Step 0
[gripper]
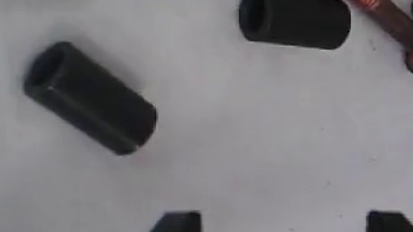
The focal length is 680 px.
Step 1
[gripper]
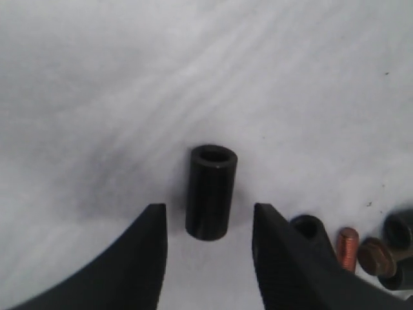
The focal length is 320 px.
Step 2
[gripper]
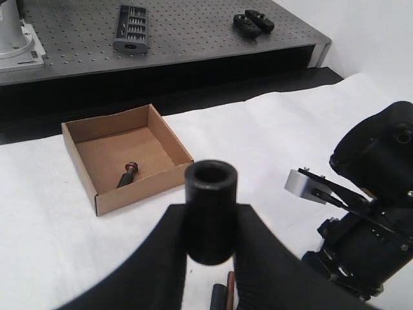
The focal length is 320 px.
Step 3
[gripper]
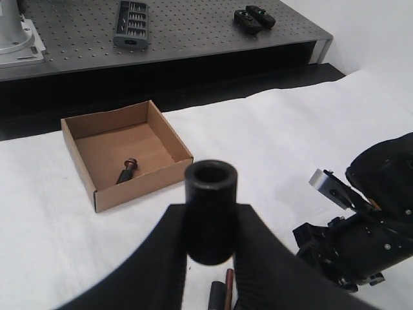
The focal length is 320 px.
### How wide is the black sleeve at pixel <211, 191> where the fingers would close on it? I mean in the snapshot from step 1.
Roughly 0.017 metres.

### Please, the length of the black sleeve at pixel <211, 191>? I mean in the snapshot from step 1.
Approximately 0.036 metres.

